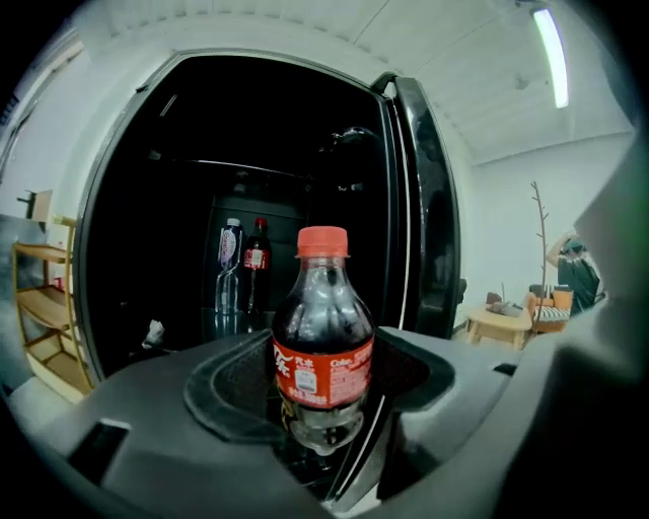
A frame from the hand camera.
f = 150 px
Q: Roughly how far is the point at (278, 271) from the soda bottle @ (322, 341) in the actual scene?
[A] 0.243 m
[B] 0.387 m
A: B
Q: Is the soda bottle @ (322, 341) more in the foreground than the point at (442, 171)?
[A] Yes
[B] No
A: A
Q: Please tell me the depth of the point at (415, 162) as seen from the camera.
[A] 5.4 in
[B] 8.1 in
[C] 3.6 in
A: A
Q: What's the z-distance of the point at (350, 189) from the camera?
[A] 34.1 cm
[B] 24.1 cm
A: B
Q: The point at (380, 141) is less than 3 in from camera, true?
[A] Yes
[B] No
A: B
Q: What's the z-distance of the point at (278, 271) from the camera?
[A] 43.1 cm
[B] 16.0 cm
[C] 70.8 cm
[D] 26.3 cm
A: A
